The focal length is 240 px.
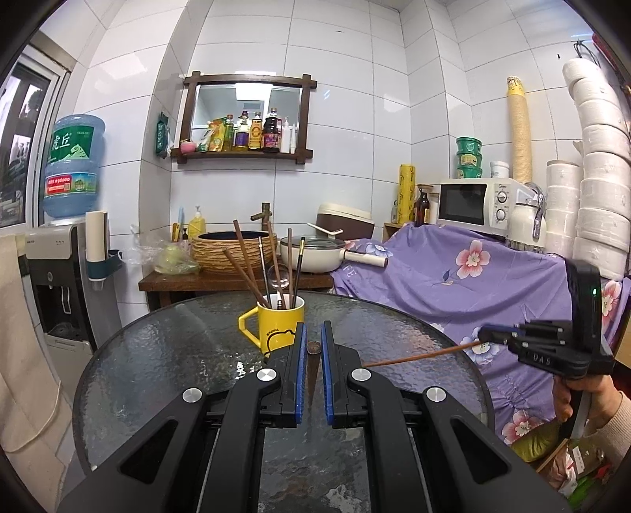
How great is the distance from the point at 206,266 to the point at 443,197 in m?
1.184

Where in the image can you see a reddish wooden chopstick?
[418,357]

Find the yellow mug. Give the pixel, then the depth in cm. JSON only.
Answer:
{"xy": [278, 329], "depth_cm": 40.4}

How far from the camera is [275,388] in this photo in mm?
74

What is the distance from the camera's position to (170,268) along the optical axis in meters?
0.853

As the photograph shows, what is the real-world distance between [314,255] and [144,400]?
2.551ft

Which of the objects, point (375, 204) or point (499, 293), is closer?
point (499, 293)

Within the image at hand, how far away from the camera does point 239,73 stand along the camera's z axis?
1.049 m

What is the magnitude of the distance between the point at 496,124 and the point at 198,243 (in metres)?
1.717

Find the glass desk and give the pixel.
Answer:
(166, 355)

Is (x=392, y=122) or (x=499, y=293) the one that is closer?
(x=499, y=293)

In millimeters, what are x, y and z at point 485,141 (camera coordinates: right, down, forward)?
(1042, -758, 1062)

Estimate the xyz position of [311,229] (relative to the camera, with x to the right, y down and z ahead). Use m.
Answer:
(-0.024, -0.208, 1.396)

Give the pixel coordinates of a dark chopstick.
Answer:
[314, 348]

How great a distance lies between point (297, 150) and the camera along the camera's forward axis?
121.8cm

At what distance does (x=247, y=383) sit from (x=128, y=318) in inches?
44.96

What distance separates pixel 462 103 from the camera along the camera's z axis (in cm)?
105.9

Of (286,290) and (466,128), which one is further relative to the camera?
(466,128)

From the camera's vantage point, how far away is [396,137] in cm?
139.5

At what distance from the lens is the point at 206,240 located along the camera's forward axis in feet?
2.840

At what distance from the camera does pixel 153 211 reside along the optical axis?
0.913 meters
